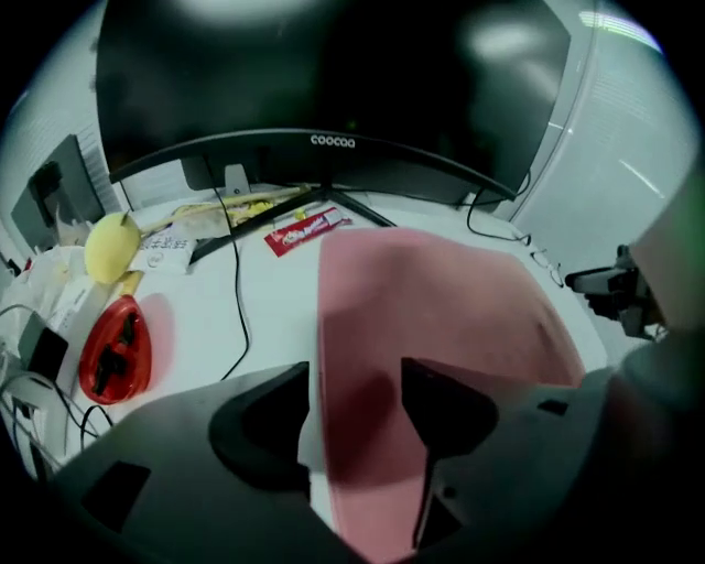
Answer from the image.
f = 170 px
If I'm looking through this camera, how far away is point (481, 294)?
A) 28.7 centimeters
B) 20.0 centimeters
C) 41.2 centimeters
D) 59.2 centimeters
B) 20.0 centimeters
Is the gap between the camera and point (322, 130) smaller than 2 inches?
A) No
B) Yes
A) No
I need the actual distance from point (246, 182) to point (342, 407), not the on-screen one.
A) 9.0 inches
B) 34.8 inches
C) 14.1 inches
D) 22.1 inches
C) 14.1 inches
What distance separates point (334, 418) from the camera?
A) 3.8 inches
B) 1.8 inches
A) 3.8 inches
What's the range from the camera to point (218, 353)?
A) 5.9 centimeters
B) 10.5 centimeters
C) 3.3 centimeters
B) 10.5 centimeters
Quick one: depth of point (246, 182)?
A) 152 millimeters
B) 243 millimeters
B) 243 millimeters
